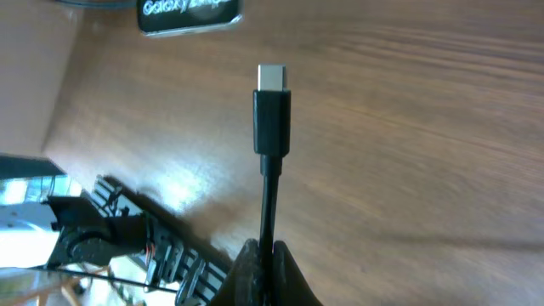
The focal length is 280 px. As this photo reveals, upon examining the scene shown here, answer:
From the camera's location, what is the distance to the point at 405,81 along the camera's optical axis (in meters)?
0.305

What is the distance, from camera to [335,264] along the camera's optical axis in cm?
31.7

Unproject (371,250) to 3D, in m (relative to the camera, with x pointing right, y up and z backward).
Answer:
(0.110, -0.107, -0.299)

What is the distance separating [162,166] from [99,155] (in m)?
0.225

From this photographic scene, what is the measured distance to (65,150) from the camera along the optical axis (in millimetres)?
701

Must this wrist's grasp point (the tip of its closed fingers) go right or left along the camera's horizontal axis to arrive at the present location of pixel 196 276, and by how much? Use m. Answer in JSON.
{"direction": "left", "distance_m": 0.103}

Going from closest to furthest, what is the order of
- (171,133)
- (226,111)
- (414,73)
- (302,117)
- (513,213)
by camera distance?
(513,213), (414,73), (302,117), (226,111), (171,133)

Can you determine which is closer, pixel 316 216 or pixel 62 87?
pixel 316 216

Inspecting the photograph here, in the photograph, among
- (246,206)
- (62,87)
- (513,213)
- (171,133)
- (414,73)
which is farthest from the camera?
(62,87)

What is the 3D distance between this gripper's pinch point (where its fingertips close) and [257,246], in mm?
11

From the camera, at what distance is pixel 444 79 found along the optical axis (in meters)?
0.285

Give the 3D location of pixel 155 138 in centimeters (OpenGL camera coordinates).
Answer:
(-21.6, 2.7, -52.0)

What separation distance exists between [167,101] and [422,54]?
420 mm

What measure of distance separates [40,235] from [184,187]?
0.196 meters

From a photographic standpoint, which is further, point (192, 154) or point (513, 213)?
point (192, 154)

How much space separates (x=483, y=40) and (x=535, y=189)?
15.0 centimetres

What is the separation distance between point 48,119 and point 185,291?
2.320 ft

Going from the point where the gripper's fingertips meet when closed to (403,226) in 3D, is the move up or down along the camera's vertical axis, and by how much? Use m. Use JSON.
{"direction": "down", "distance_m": 0.042}

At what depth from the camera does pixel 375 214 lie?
0.992 feet

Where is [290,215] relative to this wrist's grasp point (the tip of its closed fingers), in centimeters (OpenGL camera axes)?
(2.7, -4.6, -26.0)

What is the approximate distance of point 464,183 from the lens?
26.4cm

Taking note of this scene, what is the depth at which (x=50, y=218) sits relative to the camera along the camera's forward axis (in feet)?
1.069

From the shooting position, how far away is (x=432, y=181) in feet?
0.915

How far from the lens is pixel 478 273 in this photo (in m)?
0.250

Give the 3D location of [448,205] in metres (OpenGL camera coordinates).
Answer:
(0.176, -0.052, -0.269)

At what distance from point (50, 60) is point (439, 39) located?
905 mm

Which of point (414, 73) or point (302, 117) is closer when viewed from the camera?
point (414, 73)
